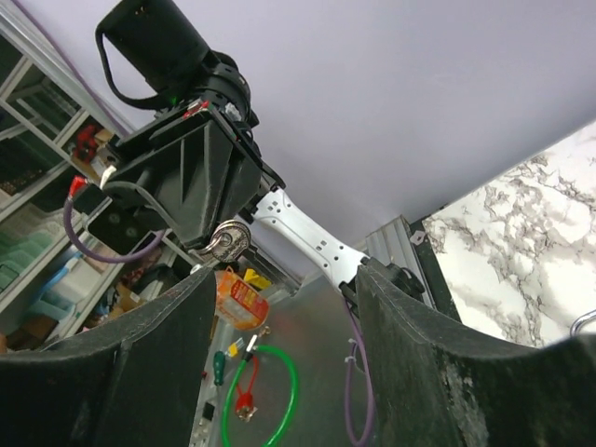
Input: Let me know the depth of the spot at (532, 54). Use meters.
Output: 0.603
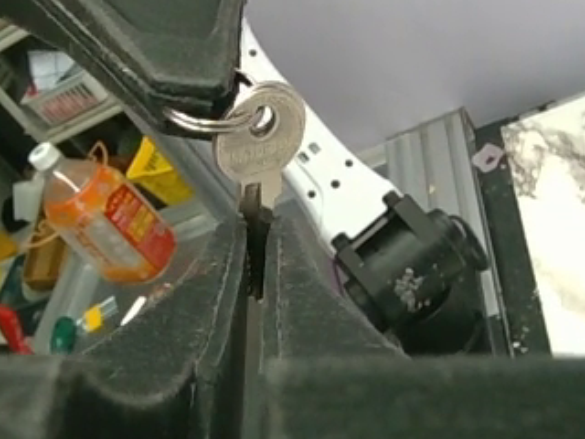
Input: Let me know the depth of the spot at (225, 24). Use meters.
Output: 0.128
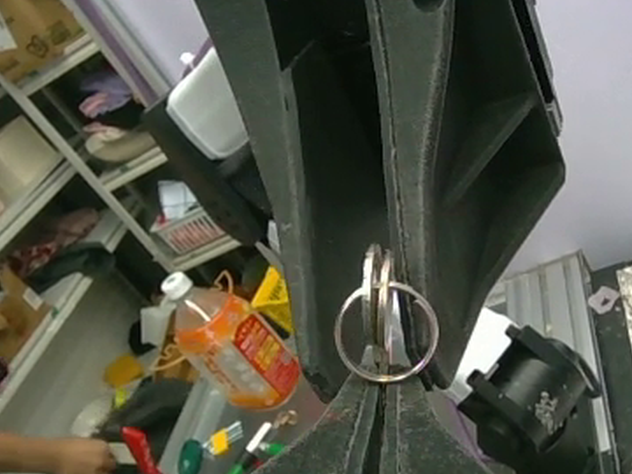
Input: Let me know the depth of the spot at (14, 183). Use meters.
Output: 2.486
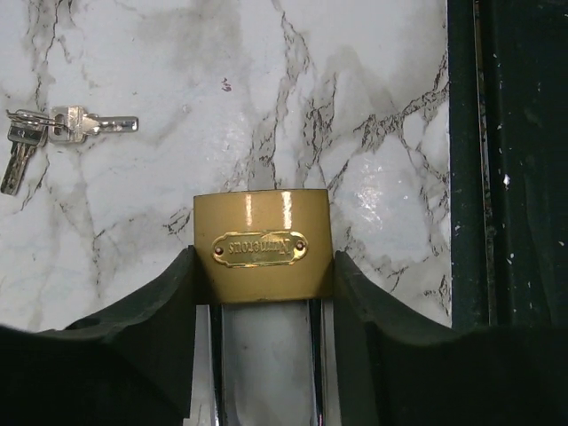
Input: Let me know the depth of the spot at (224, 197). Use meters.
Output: 0.135
